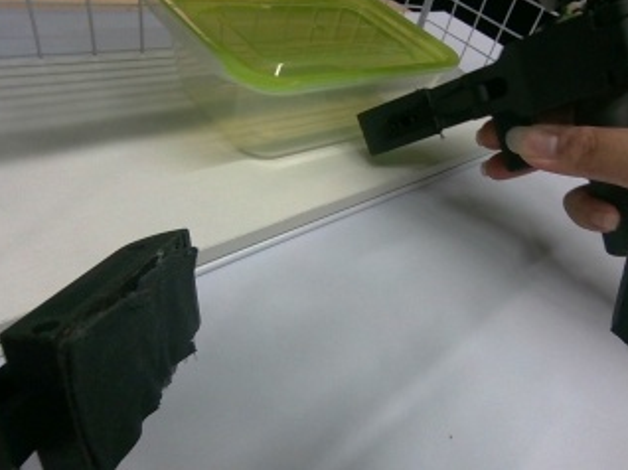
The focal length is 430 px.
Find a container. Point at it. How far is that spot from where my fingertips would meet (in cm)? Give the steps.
Where the fingertips would meet: pixel (404, 257), depth ~ 11.2 cm
Container: pixel (293, 60), depth ~ 19.8 cm
Ahead = object depth - fingertip depth = 19.8 - 11.2 = 8.6 cm
Right of the fingertips ~ -4.3 cm
Down from the fingertips ~ -8.6 cm
Straight-line distance = sqrt(ahead**2 + right**2 + down**2) = sqrt(8.6**2 + (-4.3)**2 + (-8.6)**2) = 12.9 cm
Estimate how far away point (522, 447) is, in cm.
16.1
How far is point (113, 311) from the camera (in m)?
0.06
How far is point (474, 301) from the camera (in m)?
0.21
